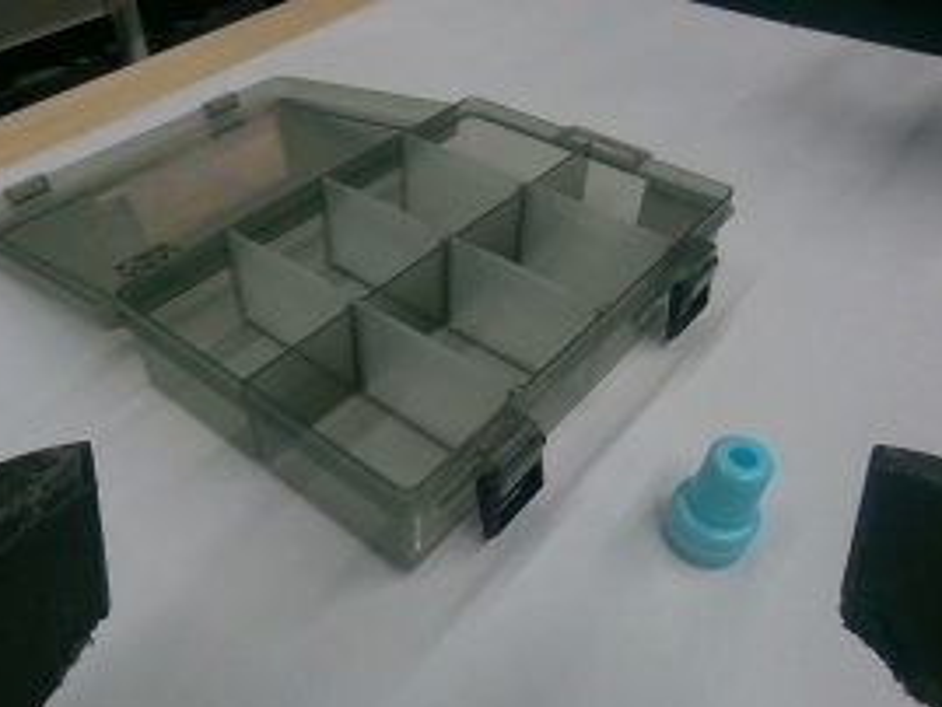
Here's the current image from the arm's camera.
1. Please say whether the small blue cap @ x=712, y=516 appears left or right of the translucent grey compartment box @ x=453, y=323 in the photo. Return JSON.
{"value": "right"}
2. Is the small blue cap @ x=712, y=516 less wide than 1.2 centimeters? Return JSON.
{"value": false}
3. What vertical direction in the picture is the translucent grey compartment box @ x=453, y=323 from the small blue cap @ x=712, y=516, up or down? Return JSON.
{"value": "up"}
